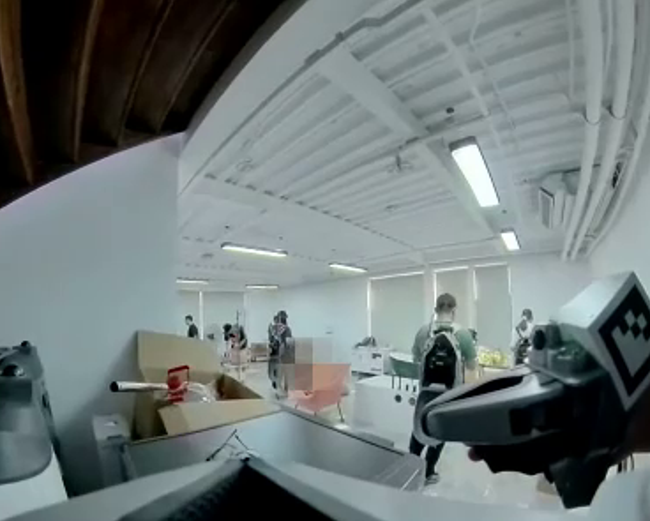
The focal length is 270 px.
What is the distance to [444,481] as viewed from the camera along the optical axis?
193.1 centimetres

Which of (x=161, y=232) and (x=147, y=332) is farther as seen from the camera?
(x=161, y=232)

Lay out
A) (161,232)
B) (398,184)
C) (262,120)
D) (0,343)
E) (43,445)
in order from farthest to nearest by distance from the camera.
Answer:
(398,184) → (262,120) → (161,232) → (0,343) → (43,445)

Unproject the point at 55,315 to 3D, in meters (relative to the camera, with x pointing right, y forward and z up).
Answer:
(-1.329, 0.875, -0.197)

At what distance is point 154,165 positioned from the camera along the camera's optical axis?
149.6 centimetres

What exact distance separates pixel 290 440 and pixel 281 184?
8.482ft

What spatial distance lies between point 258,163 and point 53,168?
1.671 meters

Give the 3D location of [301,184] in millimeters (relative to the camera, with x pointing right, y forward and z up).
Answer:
(-227, 2873, 798)

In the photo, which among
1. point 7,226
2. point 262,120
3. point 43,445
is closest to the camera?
point 43,445

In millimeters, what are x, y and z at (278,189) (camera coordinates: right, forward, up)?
(-477, 2927, 775)

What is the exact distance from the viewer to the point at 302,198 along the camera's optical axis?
127.06 inches

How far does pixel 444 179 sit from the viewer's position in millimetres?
2450

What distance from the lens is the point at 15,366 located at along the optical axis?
0.794 feet

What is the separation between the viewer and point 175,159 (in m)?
1.645

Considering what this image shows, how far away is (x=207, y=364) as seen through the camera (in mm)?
1422

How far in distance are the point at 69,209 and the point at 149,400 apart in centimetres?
112.4

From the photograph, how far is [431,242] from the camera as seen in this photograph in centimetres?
510.3

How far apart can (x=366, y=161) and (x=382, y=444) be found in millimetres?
2266

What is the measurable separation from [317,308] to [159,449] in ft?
18.383

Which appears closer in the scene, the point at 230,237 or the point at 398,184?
the point at 398,184

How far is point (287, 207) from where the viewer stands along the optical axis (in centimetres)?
322.9

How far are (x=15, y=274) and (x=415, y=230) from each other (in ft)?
15.652

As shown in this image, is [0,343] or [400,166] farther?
[400,166]
